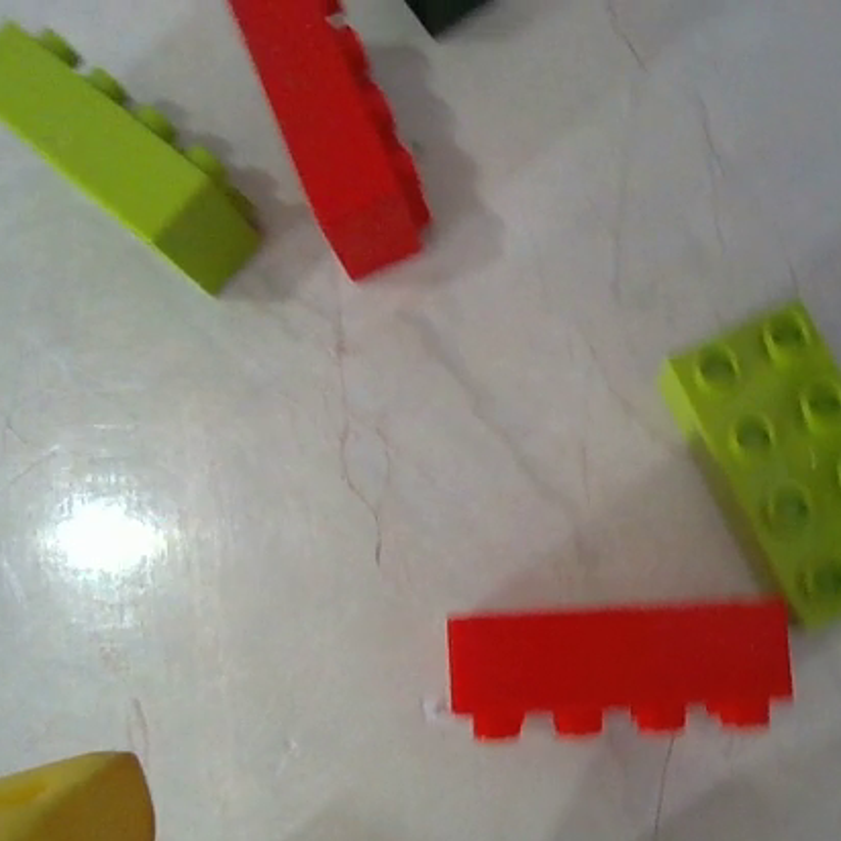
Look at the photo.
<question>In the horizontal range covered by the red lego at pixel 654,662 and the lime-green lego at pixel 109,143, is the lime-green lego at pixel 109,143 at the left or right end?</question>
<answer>Left</answer>
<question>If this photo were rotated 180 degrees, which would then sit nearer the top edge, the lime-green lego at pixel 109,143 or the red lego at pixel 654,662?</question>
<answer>The red lego</answer>
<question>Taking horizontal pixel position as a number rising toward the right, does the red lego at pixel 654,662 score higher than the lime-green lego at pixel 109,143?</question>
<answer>Yes</answer>
